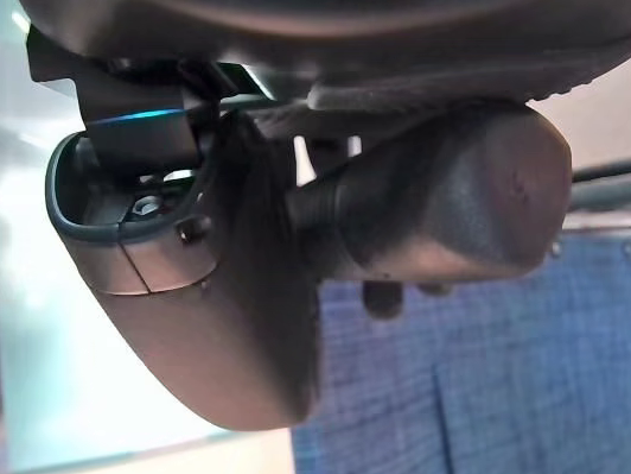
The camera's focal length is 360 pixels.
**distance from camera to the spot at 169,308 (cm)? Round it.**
About 7 cm.

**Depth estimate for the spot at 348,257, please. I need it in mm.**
Depth: 84 mm.

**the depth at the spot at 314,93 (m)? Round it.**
Roughly 0.06 m from the viewpoint.

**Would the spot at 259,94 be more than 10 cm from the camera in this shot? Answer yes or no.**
no

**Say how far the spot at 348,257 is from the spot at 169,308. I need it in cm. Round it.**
Roughly 4 cm.

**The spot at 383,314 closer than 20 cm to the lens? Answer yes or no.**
yes

